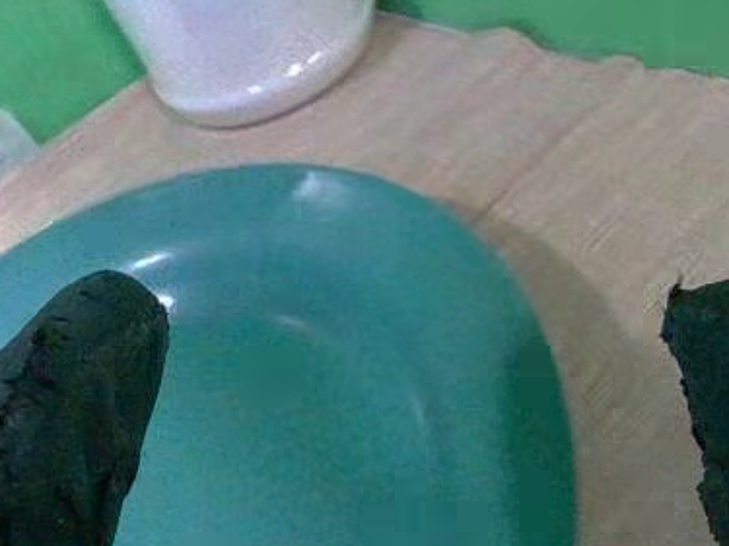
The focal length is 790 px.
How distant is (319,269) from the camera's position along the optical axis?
0.738ft

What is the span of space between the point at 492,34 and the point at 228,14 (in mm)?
103

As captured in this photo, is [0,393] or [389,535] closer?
[0,393]

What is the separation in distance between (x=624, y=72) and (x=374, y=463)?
16.4 cm

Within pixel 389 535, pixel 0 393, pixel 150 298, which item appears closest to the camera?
pixel 0 393

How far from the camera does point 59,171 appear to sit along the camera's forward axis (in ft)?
1.218

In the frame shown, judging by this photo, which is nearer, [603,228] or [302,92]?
[603,228]

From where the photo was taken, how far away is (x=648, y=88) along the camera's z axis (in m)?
0.256

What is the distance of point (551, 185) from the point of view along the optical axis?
0.243 metres

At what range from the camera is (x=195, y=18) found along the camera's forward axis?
0.301m

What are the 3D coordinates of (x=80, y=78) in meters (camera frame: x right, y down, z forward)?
(-0.141, -0.096, 0.388)

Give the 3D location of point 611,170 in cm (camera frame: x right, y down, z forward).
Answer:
(7.4, -3.1, 23.8)

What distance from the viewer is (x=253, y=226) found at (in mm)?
246

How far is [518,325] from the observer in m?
0.180

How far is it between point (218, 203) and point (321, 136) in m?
0.074

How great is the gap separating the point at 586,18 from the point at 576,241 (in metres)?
0.084

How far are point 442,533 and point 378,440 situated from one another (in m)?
0.031

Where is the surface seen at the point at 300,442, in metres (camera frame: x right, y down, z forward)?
(-0.016, 0.042, 0.196)

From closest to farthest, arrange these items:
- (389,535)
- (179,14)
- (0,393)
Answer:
(0,393) → (389,535) → (179,14)

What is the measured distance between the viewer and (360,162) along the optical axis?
293mm

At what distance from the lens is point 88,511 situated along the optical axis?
0.248 feet

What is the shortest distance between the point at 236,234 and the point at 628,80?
139mm

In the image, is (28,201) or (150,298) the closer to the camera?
(150,298)
